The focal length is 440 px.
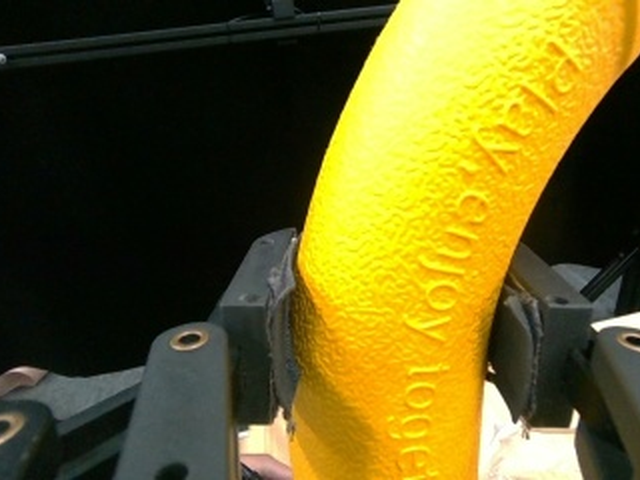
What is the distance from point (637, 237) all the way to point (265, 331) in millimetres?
1428

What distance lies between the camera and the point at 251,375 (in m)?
0.076

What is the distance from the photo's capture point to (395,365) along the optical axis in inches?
3.00

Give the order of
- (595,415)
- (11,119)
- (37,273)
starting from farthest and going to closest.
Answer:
(37,273)
(11,119)
(595,415)

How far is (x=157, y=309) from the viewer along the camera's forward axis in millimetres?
1241

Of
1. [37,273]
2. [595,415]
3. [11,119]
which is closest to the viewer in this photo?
[595,415]

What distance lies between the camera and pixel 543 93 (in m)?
0.065

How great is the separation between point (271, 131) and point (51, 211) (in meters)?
0.549

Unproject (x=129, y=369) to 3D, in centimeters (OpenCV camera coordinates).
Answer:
(-57.4, 39.0, 135.0)

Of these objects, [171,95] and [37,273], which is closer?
[171,95]

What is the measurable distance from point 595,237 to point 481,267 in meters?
1.435

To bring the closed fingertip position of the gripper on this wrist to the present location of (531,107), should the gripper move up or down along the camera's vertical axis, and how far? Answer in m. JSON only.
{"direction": "up", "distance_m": 0.027}

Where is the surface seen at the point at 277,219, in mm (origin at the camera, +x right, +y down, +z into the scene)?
(-108, -54, 1132)

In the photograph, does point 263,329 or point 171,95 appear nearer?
point 263,329

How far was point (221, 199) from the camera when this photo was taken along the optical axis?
3.565ft

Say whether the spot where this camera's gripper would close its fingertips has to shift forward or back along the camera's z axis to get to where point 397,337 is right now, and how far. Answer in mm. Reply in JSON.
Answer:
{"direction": "back", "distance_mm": 36}

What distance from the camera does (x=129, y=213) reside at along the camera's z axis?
3.542 ft

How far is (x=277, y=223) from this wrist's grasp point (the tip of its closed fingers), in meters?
1.037

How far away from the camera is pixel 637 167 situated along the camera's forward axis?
114.3 cm

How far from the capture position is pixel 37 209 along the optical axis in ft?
3.441

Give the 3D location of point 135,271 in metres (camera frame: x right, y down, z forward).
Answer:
(-0.480, 0.081, 1.167)

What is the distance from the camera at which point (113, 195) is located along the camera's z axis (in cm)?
105.1

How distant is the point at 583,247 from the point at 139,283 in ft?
4.235

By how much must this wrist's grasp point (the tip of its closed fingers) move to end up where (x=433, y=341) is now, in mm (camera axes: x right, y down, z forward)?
(3, 11, -36)
